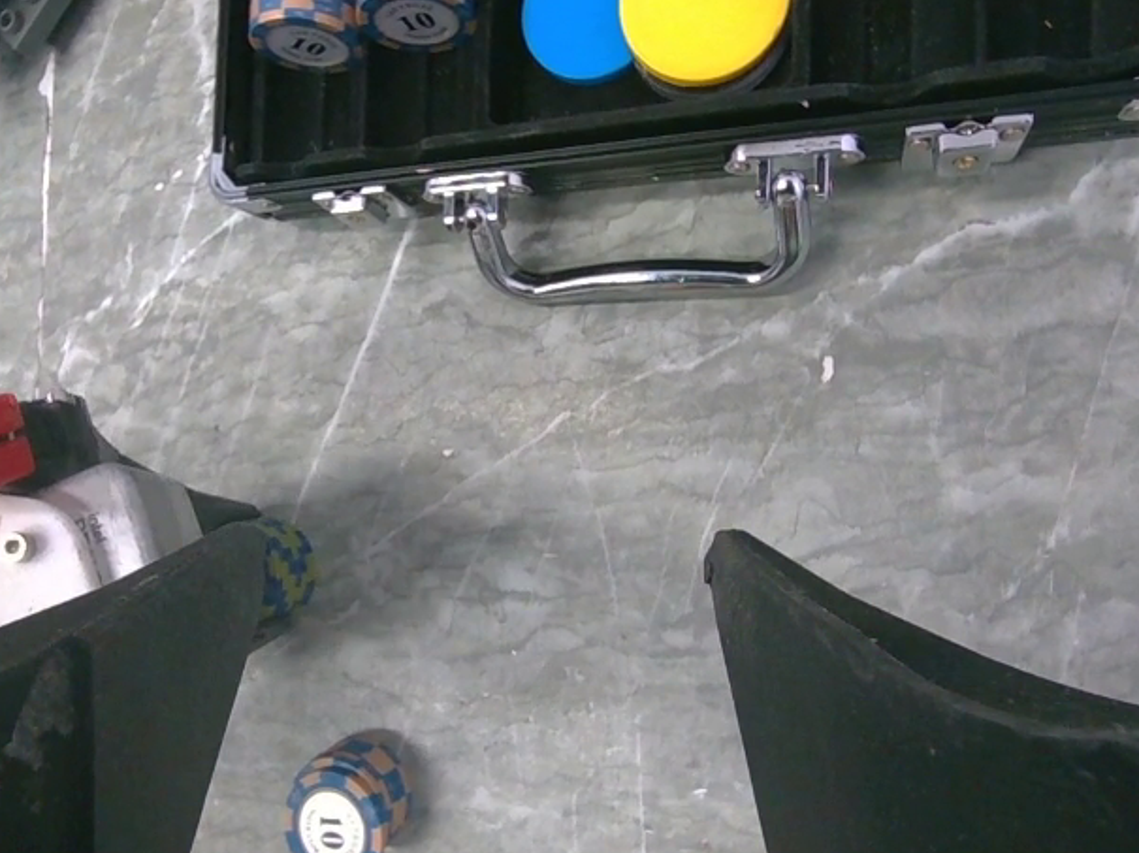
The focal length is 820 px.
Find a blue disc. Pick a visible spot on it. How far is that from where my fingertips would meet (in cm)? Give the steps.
Where the fingertips would meet: pixel (481, 543), depth: about 14.9 cm
Blue disc: pixel (573, 34), depth: about 26.4 cm
Ahead = object depth - fingertip depth = 26.4 - 14.9 = 11.5 cm
Right of the fingertips: about 2.5 cm
Down from the fingertips: about -15.0 cm
Distance = sqrt(ahead^2 + right^2 + down^2) = sqrt(11.5^2 + 2.5^2 + (-15.0)^2) = 19.1 cm
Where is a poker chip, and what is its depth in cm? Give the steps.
Position in the image: (351, 784)
Edges: (296, 776), (390, 839)
Size in pixels = sqrt((390 - 296)^2 + (839 - 776)^2) = 113 px
Real size: about 4.0 cm
Depth = focal length * real size / size in pixels = 820 * 4.0 / 113 = 29.0 cm
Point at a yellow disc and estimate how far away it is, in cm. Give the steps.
Position in the image: (701, 34)
Edges: (627, 39), (778, 39)
Size in pixels = 778 - 627 = 151 px
Real size: about 4.4 cm
Depth = focal length * real size / size in pixels = 820 * 4.4 / 151 = 23.9 cm
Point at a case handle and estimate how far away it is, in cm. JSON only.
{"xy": [789, 162], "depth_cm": 21.9}
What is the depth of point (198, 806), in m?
0.122
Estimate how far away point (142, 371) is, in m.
0.349
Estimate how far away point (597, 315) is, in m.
0.275
